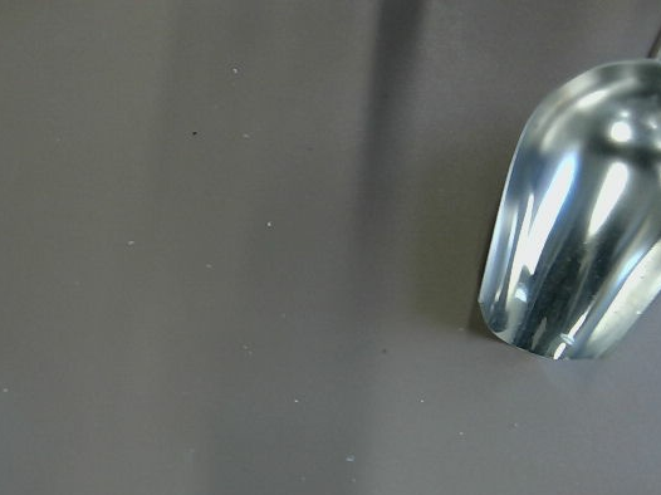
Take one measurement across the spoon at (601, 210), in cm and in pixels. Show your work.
True size ≈ 14.4 cm
Opposite edges: (566, 357), (637, 60)
Size in the image = √((637 − 566)² + (357 − 60)²) = 305 px
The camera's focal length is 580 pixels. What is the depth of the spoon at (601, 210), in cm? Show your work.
Distance = focal length × true size / size in the image = 580 × 14.4 / 305 = 27.4 cm
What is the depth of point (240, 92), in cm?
34.1
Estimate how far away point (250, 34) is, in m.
0.341
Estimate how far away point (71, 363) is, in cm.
34.8
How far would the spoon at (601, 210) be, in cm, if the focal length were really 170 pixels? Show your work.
Distance = focal length × true size / size in the image = 170 × 14.4 / 305 = 8.0 cm
